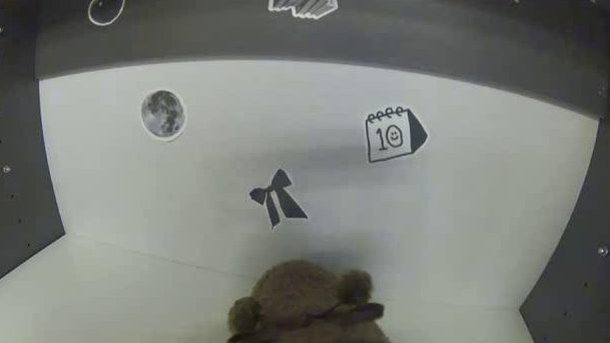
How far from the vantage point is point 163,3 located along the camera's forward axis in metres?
0.203

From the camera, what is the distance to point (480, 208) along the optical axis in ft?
0.699

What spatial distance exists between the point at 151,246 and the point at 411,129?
0.825 ft

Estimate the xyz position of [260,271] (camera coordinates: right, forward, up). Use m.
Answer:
(-0.037, 0.255, -0.096)

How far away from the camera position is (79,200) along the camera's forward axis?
0.878 feet

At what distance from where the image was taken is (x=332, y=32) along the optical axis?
7.75 inches

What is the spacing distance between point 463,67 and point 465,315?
0.739 ft

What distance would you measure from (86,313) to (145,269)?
78mm

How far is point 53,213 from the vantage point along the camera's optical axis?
0.273 metres

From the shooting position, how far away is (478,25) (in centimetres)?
17.8

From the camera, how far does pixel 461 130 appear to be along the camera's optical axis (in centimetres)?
20.1

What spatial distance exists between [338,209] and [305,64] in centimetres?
11.9

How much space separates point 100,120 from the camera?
0.239 metres

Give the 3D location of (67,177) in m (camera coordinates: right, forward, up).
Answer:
(-0.239, 0.260, 0.003)

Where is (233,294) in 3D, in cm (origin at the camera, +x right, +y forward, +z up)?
(-5.7, 23.4, -11.2)

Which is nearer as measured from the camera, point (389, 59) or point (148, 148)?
point (389, 59)

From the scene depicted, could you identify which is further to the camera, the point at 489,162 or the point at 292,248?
the point at 292,248

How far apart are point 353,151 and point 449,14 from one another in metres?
0.134

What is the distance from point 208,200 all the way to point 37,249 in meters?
0.217

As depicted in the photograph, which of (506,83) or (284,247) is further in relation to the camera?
(284,247)

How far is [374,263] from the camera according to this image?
0.781 feet
